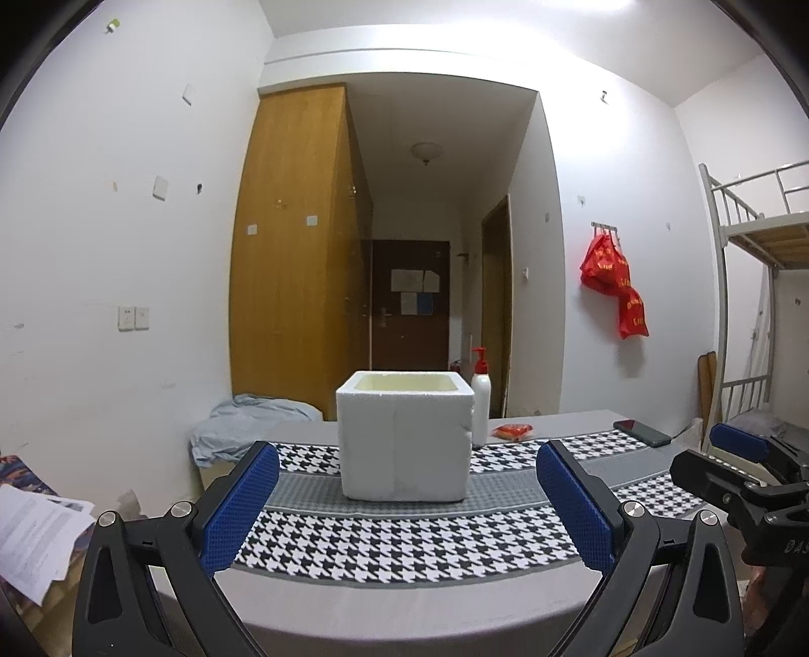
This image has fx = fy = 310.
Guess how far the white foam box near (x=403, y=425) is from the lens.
about 39.3 cm
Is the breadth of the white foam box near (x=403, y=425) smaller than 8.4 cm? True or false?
false
